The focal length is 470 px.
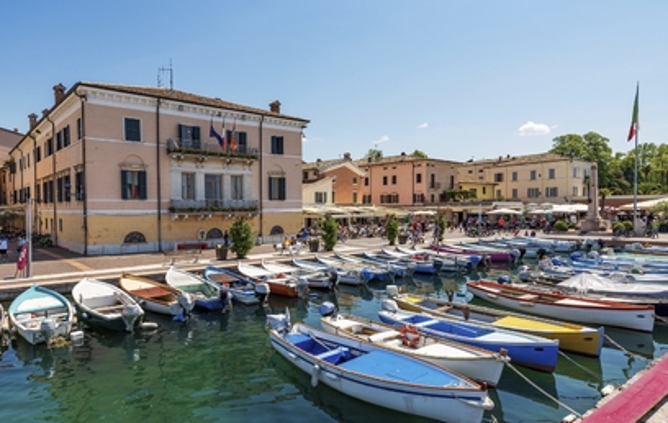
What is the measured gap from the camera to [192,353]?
13902 mm

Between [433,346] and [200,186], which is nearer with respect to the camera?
[433,346]

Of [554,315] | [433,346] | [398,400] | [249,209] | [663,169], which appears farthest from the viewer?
[663,169]

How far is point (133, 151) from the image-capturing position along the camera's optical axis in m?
30.8

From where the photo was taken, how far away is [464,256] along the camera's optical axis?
102 feet

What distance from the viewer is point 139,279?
20506mm

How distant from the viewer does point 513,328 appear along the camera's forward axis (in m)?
13.7

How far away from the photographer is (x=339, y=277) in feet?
81.1

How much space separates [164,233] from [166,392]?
2278 cm

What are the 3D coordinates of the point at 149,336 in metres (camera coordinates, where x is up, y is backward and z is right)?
(-4.19, -15.35, -6.18)

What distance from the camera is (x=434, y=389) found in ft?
29.7

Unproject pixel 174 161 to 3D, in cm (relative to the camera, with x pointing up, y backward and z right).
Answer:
(349, -3263, -1128)

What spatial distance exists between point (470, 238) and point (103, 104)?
32.0m

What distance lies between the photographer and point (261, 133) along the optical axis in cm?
3723

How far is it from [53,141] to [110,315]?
83.8 feet

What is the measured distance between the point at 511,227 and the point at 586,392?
4431cm

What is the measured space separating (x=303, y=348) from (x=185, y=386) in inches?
122

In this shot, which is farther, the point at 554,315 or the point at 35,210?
the point at 35,210

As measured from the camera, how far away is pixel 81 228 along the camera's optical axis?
30002 mm

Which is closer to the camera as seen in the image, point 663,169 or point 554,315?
point 554,315

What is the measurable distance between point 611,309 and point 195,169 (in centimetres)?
2641

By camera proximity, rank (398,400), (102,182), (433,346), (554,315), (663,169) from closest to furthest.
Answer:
(398,400) → (433,346) → (554,315) → (102,182) → (663,169)

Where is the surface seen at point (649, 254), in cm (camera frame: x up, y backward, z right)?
(-304, -3455, 2168)
